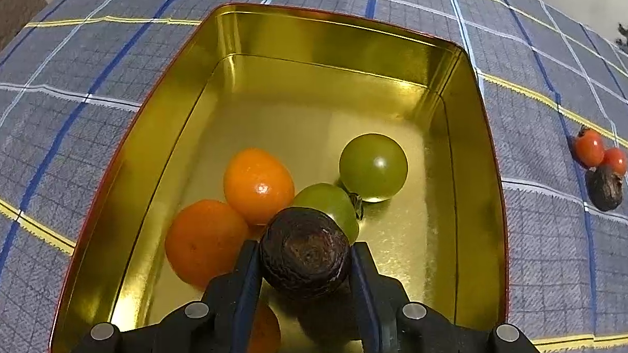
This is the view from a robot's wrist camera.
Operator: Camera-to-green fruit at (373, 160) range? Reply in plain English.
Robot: In camera coordinates, the green fruit at (373, 160) has a depth of 6.0 in.
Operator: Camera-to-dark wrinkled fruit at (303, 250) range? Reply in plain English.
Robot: In camera coordinates, the dark wrinkled fruit at (303, 250) has a depth of 4.0 in.
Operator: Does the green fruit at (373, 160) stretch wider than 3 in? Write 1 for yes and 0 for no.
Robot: 0
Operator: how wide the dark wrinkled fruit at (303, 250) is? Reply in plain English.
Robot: The dark wrinkled fruit at (303, 250) is roughly 1.2 in across.
